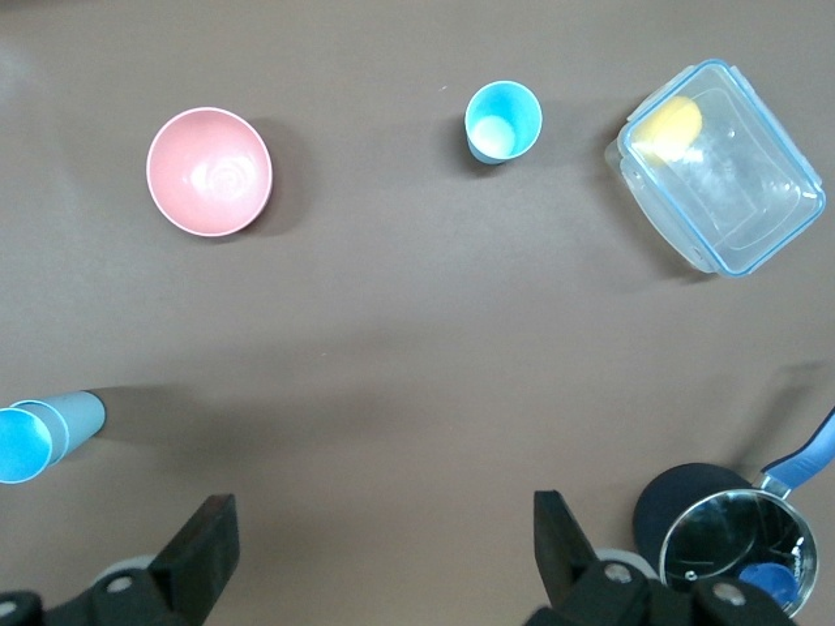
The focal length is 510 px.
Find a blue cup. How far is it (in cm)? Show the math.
Position in the image: (502, 118)
Endpoints: (490, 83), (514, 156)
Apparent size = sqrt((514 - 490)^2 + (156 - 83)^2) = 77 px
True size: about 8.4 cm
Distance = focal length * true size / apparent size = 510 * 8.4 / 77 = 55.6 cm
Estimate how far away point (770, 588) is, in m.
0.559
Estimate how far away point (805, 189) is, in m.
0.526
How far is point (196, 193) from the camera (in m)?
0.574
